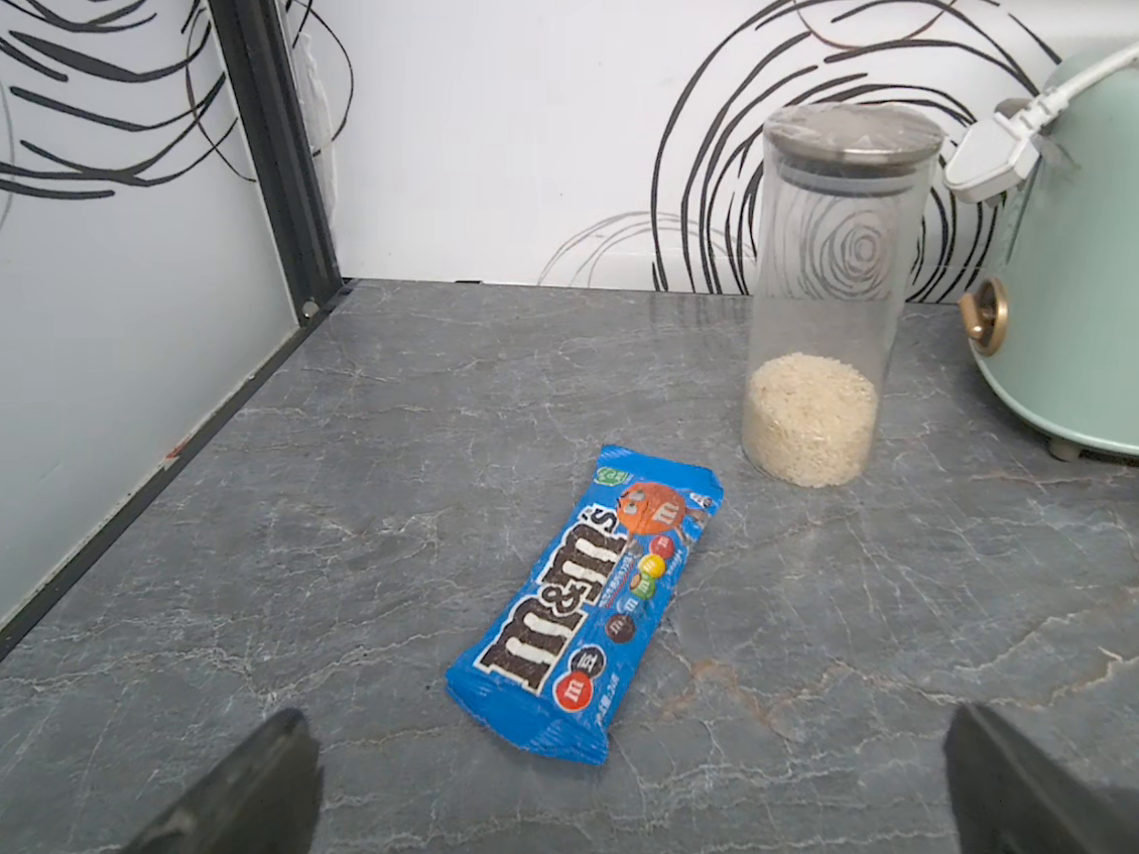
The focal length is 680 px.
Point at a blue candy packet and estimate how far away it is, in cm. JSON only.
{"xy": [544, 676], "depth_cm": 23.0}
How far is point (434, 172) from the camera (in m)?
0.530
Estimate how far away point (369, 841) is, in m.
0.200
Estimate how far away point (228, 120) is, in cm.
46.4
